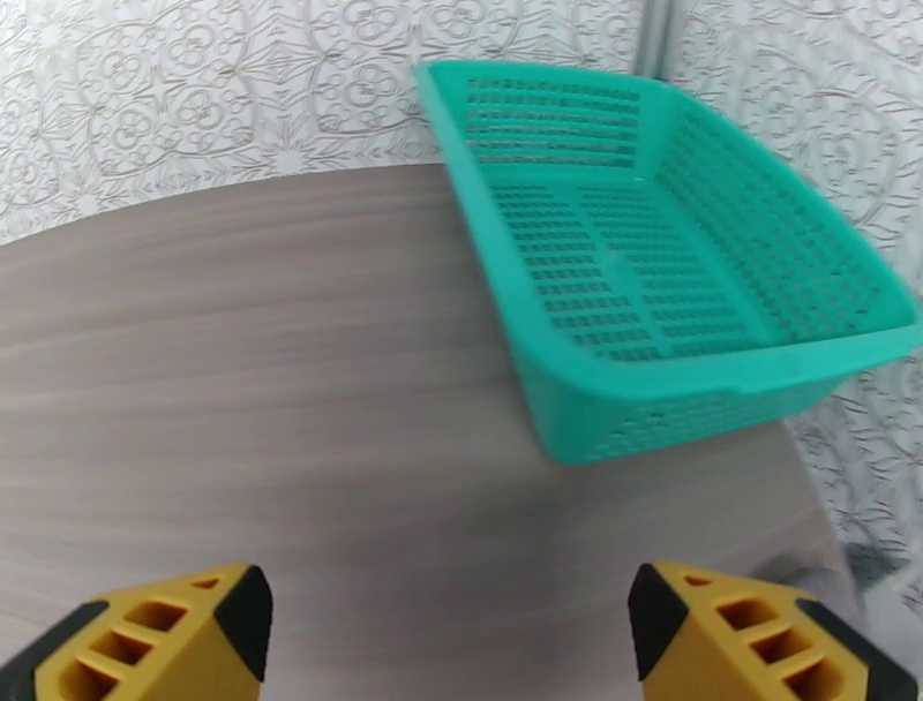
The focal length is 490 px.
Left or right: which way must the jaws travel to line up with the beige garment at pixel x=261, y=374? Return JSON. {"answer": "left"}
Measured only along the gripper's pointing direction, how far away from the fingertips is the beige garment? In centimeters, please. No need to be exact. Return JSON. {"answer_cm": 16}
